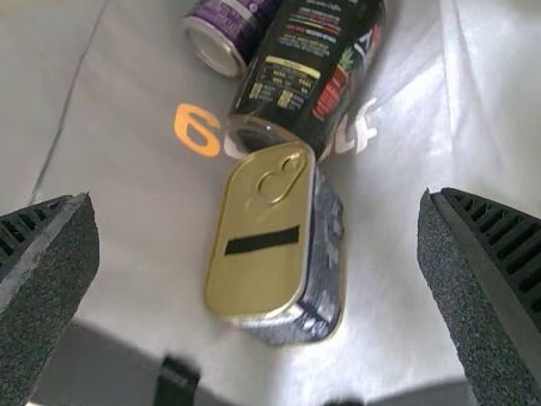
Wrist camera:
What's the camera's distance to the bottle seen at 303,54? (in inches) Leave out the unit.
10.9
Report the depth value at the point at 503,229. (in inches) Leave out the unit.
3.6
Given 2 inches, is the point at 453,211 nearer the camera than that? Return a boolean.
False
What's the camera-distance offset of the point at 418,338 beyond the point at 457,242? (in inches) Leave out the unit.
7.1
